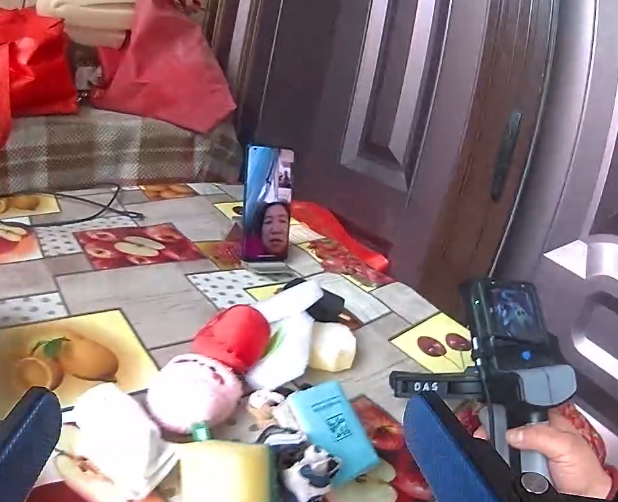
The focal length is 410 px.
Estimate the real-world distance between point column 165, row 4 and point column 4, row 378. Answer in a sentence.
The distance from point column 165, row 4 to point column 4, row 378 is 77.6 centimetres.

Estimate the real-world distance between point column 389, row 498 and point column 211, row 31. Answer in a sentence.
The distance from point column 389, row 498 to point column 211, row 31 is 111.4 centimetres.

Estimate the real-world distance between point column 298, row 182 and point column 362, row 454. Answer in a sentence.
The distance from point column 298, row 182 to point column 362, row 454 is 90.6 centimetres.

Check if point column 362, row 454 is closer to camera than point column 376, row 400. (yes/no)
Yes

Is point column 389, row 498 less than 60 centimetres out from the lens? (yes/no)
Yes

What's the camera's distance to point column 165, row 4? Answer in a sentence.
Looking through the camera, point column 165, row 4 is about 71.6 centimetres away.

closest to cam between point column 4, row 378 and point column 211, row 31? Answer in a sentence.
Of point column 4, row 378 and point column 211, row 31, the one in front from the camera's view is point column 4, row 378.

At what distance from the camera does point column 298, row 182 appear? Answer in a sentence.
From where the picture was taken, point column 298, row 182 is about 110.9 centimetres away.

